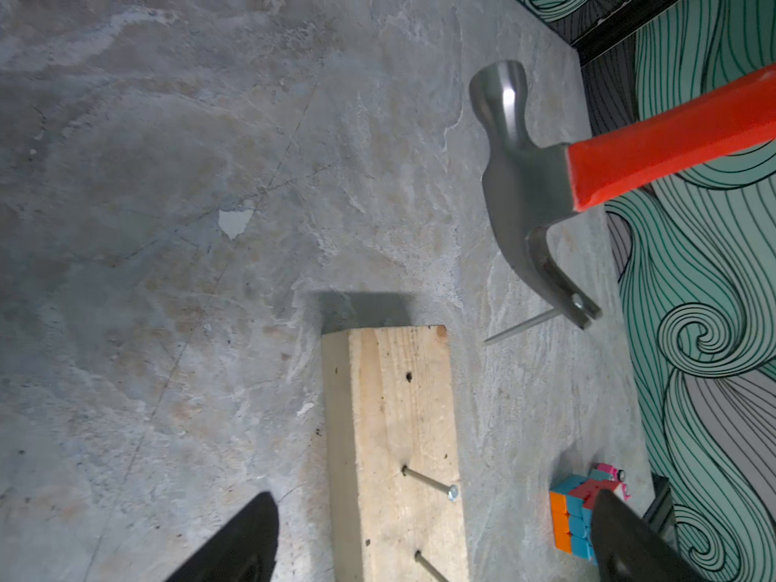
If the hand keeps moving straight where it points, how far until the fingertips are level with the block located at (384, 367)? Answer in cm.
About 10.6 cm along the axis.
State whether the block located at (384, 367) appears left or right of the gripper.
Left, that's it.
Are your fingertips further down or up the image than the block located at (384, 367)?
In the image, the fingertips appear further down.
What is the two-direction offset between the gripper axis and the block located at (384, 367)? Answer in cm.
Go 2.9 cm to the left and 3.3 cm down.
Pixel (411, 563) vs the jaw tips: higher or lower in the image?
In the image, pixel (411, 563) appears lower than the jaw tips.
